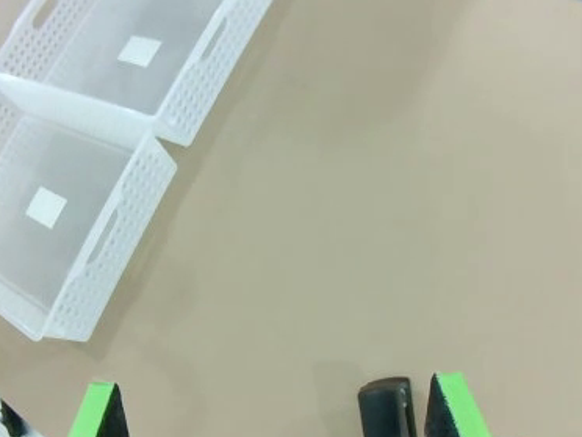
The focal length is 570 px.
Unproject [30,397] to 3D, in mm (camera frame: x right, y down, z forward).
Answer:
(-258, 177, 506)

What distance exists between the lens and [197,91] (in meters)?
0.528

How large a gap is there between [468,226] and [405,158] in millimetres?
80

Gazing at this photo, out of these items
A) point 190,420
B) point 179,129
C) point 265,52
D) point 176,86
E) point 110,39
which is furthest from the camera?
point 110,39

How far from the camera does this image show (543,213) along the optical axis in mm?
423

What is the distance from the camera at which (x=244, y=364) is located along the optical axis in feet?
1.494

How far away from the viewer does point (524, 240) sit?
1.380 ft

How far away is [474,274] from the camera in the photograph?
16.71 inches

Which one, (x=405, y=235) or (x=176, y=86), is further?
(x=176, y=86)

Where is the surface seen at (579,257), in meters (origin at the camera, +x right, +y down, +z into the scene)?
(0.223, 0.029, 0.402)

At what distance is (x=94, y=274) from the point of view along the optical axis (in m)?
0.480

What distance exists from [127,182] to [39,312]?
0.167m

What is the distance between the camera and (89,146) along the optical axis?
59.3 centimetres

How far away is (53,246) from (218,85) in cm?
23.9

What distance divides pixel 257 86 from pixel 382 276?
23.0 cm

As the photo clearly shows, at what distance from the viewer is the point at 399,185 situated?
0.469 meters

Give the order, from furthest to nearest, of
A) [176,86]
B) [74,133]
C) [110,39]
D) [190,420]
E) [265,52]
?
1. [110,39]
2. [74,133]
3. [265,52]
4. [176,86]
5. [190,420]

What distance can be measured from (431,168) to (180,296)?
244mm

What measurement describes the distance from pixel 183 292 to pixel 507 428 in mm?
294

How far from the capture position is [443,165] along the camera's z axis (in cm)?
46.4

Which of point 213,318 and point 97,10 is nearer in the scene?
point 213,318

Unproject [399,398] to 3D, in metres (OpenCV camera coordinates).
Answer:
(0.074, 0.120, 0.366)

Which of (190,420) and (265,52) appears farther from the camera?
(265,52)
